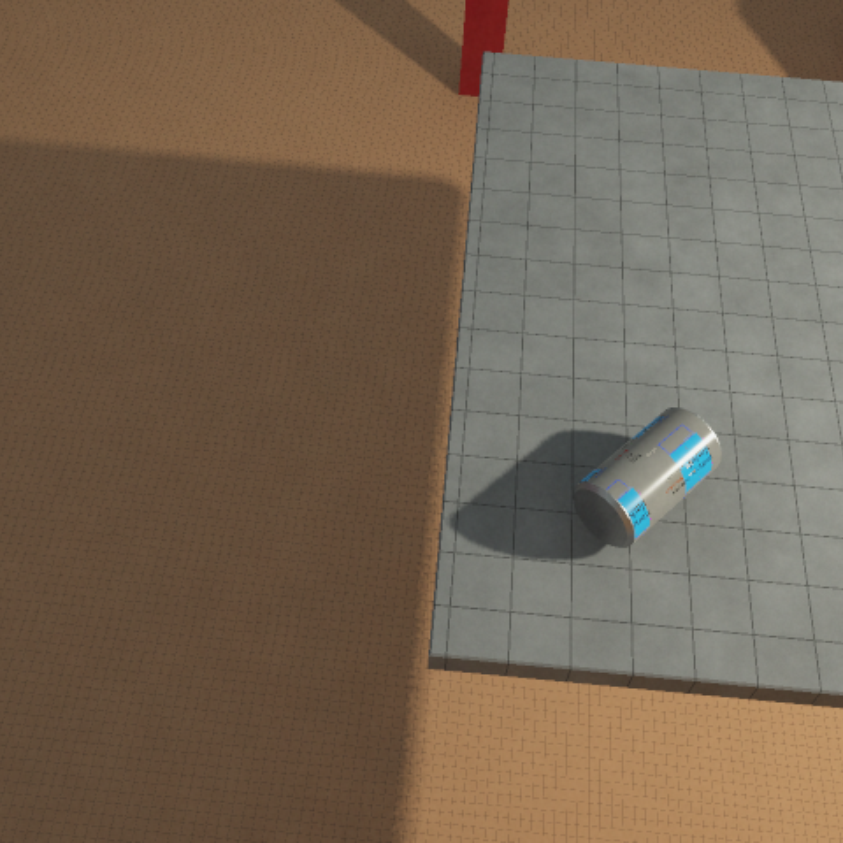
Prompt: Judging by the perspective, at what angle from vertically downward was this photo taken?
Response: 35 degrees.

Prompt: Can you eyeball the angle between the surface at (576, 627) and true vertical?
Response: 90 degrees.

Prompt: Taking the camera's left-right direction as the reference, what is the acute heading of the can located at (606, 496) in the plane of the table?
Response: 43 degrees.

